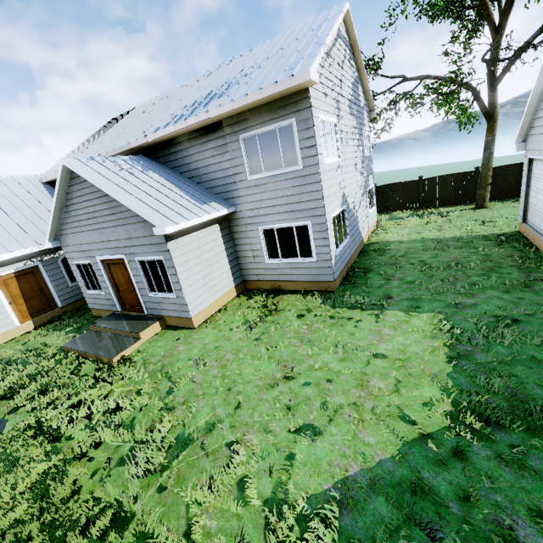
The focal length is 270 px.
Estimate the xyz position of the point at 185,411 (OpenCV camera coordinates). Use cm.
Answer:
(-178, 290, 561)

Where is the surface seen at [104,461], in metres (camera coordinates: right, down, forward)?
(-3.15, 3.59, 5.14)

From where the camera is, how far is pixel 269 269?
10.2 metres

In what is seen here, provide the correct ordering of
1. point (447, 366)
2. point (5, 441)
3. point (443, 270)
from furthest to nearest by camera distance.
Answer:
point (443, 270) → point (5, 441) → point (447, 366)

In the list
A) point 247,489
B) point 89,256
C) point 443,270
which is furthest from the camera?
point 89,256

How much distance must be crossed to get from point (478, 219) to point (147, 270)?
15.9 meters

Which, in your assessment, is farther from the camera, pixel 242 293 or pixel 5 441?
pixel 242 293

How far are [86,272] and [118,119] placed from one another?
10552 millimetres

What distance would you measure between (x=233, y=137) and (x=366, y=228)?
8.56 m

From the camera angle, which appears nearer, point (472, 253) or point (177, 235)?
point (177, 235)

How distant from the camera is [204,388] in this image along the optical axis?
6.12m

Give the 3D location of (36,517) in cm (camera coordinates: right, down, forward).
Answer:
(-368, 385, 426)

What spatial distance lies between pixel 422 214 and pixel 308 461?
17643 mm

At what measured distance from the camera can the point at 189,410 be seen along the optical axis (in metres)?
5.61

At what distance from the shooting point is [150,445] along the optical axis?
196 inches

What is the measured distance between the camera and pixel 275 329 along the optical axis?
25.7ft

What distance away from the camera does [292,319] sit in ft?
26.9

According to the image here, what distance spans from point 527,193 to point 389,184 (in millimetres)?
9702

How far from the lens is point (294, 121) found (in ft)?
25.7

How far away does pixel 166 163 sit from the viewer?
10586 millimetres

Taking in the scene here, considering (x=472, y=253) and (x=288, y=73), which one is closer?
(x=288, y=73)

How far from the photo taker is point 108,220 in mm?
8727

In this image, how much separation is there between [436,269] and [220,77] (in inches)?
440
